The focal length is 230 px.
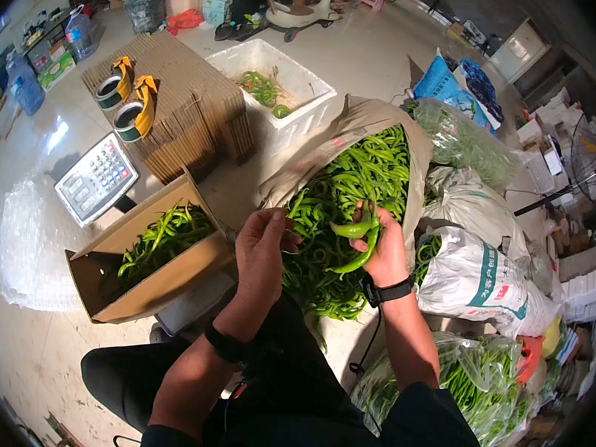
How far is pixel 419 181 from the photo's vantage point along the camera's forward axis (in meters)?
0.762

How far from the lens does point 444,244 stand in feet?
2.402

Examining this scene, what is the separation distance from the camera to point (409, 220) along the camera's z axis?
757mm

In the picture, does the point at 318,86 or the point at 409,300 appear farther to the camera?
the point at 318,86

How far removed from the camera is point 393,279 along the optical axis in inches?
13.78

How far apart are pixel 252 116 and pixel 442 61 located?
4.650 feet

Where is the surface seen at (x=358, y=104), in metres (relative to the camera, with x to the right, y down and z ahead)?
(0.297, -0.570, 0.970)

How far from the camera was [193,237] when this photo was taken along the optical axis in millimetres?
534

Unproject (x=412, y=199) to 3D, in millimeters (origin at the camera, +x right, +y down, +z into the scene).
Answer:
(412, -81, 752)

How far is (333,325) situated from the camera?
809mm

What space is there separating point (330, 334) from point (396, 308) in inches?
20.98

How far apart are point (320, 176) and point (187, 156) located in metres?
0.439

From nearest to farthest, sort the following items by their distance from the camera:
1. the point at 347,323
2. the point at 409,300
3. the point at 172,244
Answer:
the point at 409,300 → the point at 172,244 → the point at 347,323

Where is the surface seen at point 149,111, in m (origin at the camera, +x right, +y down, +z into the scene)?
(-0.334, -0.246, 0.390)

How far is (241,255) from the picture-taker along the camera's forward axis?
0.913 ft

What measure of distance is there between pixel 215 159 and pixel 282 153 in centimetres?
28.2

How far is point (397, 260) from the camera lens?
0.346 metres

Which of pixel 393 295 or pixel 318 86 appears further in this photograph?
pixel 318 86

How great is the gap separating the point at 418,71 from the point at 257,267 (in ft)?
6.769

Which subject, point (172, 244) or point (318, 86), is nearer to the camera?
point (172, 244)

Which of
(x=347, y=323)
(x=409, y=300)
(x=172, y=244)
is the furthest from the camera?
(x=347, y=323)

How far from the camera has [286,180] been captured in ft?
2.678

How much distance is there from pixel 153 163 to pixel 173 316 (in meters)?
0.459
